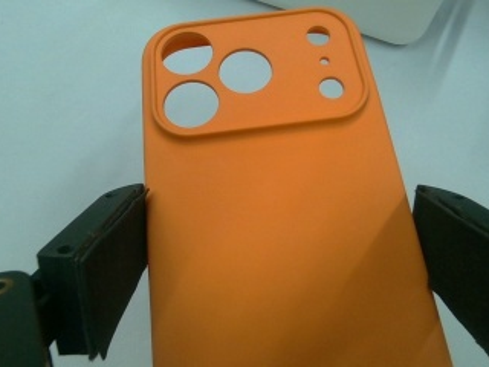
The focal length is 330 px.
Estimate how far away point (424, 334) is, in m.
0.074
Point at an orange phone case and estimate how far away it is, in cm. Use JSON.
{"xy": [286, 265], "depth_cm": 7.7}
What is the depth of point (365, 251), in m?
0.078
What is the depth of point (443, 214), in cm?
7.4
